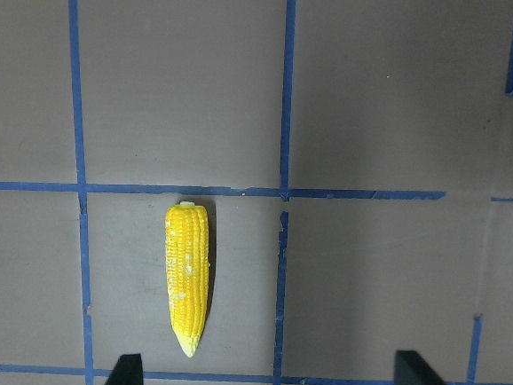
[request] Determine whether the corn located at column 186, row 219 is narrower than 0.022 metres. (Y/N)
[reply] N
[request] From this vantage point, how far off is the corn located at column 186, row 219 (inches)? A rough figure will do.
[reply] It's 17 inches away.
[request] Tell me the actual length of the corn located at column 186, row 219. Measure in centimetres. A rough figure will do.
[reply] That's around 18 centimetres.
